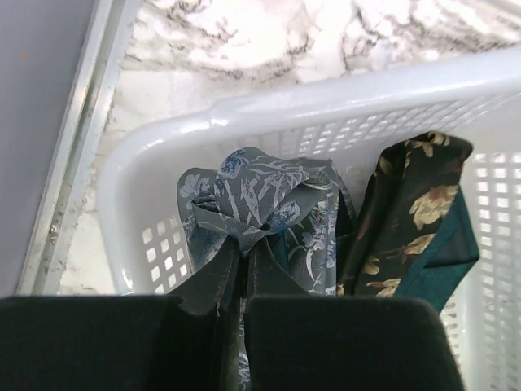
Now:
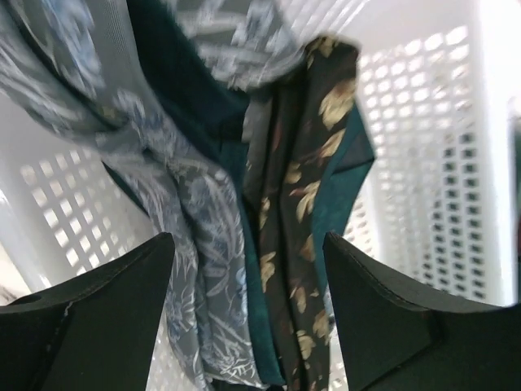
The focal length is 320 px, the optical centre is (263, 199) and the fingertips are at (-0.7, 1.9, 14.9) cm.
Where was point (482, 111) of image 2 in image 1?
out of view
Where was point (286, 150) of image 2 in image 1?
[368, 243]
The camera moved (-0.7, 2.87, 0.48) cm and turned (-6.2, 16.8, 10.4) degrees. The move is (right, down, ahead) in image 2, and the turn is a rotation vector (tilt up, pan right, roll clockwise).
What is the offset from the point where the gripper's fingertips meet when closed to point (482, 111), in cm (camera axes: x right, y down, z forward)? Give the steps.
Match in image 1: out of view, so can't triangulate
Depth ~ 19.1 cm
Right of the camera ~ 13.3 cm
Down from the camera ~ -5.3 cm
From the fingertips = (right, down, depth) - fingertips = (13.3, -5.3, 19.1) - (-0.7, 1.9, 14.9) = (14.0, -7.2, 4.2) cm
Is that point where the fingertips would close? no
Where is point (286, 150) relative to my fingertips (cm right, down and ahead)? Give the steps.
Match in image 1: (368, 243)
Lens distortion: small
Without the rotation = (368, 243) rotated by (6.2, -16.8, -10.4) degrees = (273, 196)
Disparity in y = 196 - 150 = 46 px
Pixels from centre = 196 - 199 = -3 px
Depth = (focal length * move down - pixels from centre * move ahead) / disparity = (320 * 2.87 - (-3) * 0.48) / 46 = (918.4 - (-1.44)) / 46 = 919.84 / 46 = 20.0 cm
Right of the camera = (x - centre x) * depth / focal length = (286 - 263) * 20.0 / 320 = 1.4 cm
Down from the camera = (y - centre y) * depth / focal length = (150 - 199) * 20.0 / 320 = -3.1 cm
From the fingertips = (right, down, depth) - fingertips = (1.4, -3.1, 20.0) - (-0.7, 1.9, 14.9) = (2.1, -5.0, 5.1) cm
Is that point where the fingertips would close? no
